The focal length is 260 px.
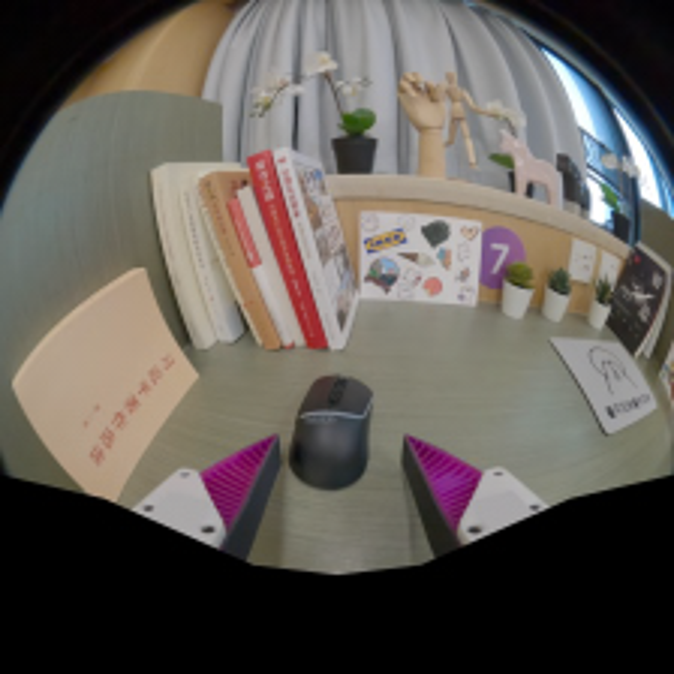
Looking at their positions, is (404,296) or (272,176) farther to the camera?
(404,296)

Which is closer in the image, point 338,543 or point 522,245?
point 338,543

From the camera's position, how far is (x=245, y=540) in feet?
0.239

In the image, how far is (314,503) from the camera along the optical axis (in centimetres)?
16.2

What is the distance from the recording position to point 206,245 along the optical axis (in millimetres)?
277

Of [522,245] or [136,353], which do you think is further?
[522,245]

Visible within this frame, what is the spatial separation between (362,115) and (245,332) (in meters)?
0.430

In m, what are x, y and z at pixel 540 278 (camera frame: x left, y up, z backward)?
(-0.384, 0.109, -0.378)

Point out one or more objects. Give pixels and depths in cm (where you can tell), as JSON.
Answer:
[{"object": "wooden hand model", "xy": [443, 121]}, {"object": "pink sheet", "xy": [109, 383]}, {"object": "dark grey computer mouse", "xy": [329, 428], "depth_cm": 18.2}, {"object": "pale green desk", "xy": [452, 377], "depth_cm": 27.0}, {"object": "booklet", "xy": [612, 380]}]

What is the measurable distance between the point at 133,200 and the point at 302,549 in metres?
0.368

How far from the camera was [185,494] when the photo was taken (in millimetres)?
76

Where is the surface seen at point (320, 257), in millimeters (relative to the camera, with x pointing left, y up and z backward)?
(18, 85, -276)

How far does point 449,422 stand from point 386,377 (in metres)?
0.086

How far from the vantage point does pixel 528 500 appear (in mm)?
62

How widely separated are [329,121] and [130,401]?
81.8 cm

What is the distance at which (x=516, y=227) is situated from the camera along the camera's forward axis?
346mm

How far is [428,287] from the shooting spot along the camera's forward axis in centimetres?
41.5

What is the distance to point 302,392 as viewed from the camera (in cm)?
26.4
